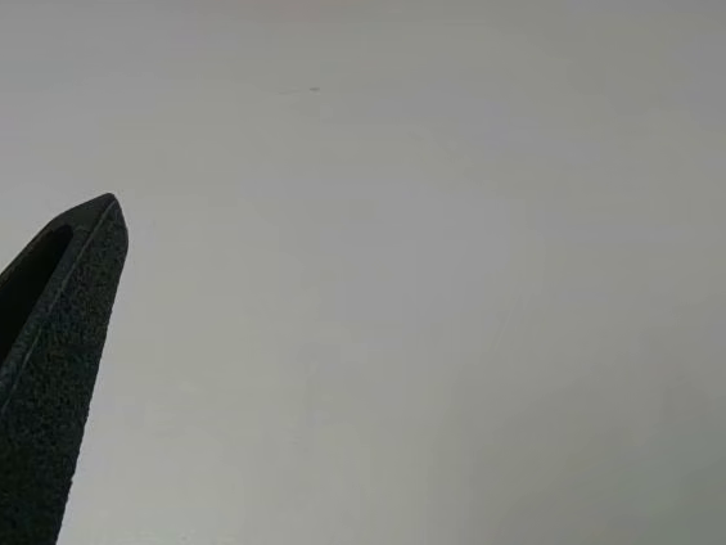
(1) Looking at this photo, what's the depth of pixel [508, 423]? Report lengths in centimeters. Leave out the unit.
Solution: 24.5
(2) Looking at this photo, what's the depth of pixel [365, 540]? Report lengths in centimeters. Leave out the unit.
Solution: 22.2
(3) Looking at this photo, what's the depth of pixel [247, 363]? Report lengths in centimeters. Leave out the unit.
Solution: 26.7
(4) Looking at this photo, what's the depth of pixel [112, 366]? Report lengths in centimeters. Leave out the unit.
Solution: 26.9
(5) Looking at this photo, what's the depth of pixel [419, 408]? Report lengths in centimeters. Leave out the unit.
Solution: 25.0
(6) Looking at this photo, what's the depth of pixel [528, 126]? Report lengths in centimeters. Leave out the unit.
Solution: 34.3
